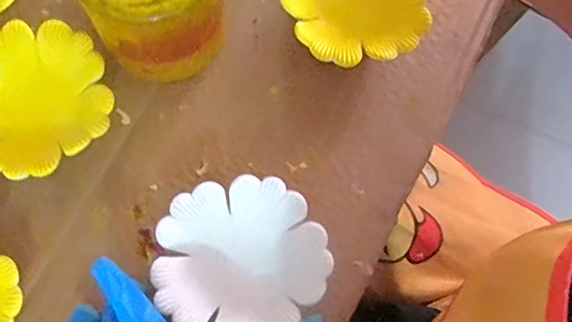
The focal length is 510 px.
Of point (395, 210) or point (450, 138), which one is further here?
point (450, 138)

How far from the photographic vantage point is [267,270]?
11.85 inches

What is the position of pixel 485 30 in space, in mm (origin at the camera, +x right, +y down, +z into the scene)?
(137, -90, 367)

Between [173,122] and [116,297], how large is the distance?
0.12m

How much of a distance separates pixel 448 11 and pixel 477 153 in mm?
741

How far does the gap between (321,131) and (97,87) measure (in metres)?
0.15

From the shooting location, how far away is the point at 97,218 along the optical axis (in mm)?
319

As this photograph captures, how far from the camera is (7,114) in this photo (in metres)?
0.32

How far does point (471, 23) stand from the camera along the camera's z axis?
14.49 inches

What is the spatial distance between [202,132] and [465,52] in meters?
0.19

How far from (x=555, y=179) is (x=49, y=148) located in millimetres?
983

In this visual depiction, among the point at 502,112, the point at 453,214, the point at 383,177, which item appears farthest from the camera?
the point at 502,112

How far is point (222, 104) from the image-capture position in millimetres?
342

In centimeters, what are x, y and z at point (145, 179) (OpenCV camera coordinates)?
(-9.1, 1.2, 32.6)

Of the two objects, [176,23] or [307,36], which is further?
[307,36]

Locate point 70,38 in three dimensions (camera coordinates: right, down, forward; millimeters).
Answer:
(-139, -79, 324)

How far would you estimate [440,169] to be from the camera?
0.44 metres

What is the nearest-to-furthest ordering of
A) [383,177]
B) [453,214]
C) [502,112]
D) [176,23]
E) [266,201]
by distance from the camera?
[176,23], [266,201], [383,177], [453,214], [502,112]

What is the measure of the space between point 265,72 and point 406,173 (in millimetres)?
115

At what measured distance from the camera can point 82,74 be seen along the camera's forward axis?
32.5 cm

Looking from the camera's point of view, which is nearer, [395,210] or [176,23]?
[176,23]

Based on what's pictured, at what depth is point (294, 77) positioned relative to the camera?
349 mm

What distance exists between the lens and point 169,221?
0.29 meters
